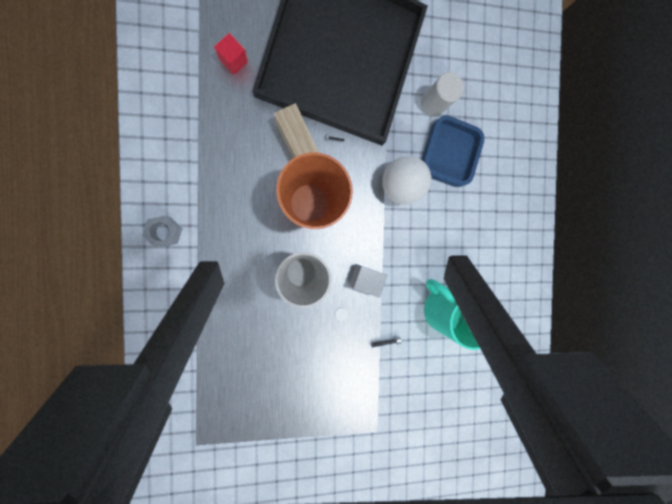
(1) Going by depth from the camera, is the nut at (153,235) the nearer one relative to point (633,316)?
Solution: yes
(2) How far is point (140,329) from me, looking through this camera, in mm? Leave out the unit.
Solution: 403
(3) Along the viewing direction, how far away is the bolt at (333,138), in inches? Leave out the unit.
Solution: 16.8
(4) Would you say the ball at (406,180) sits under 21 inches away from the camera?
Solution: yes
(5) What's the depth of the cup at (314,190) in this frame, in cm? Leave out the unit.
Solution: 42.6
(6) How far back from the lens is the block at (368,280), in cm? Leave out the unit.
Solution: 41.3
